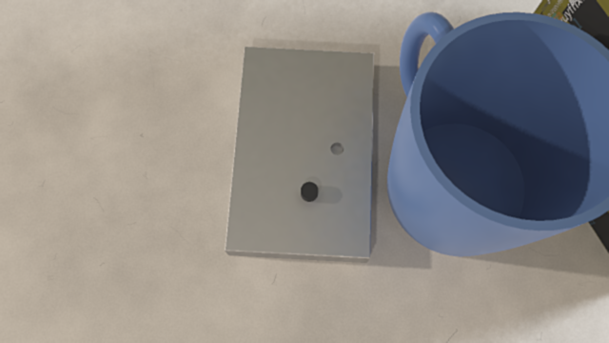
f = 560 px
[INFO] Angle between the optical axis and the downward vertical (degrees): 17
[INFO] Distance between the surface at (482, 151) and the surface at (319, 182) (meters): 0.10
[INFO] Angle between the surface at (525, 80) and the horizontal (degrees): 87
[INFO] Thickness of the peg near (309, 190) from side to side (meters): 0.01
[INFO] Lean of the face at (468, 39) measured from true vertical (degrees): 0
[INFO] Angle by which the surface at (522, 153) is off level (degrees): 84
